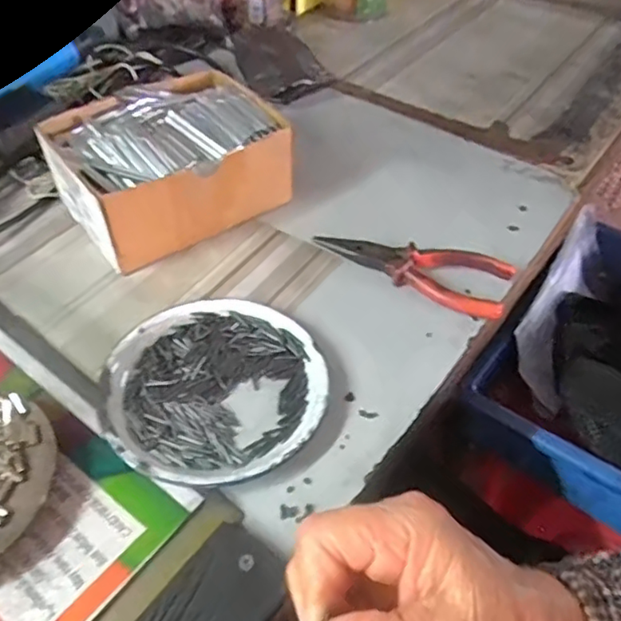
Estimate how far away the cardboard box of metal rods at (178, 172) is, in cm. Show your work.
Edge pixels: (66, 207), (279, 113)
True size parallel to the image plane ≈ 18.6 cm
Size in the image = √((279 - 66)² + (207 - 113)²) = 233 px
Focal length ≈ 600 px
Distance from the camera = focal length × true size / size in the image = 600 × 18.6 / 233 = 47.9 cm
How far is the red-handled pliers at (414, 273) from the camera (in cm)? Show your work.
Edge pixels: (312, 241), (503, 304)
True size parallel to the image plane ≈ 15.1 cm
Size in the image = √((503 - 312)² + (304 - 241)²) = 201 px
Distance from the camera = focal length × true size / size in the image = 600 × 15.1 / 201 = 45.1 cm
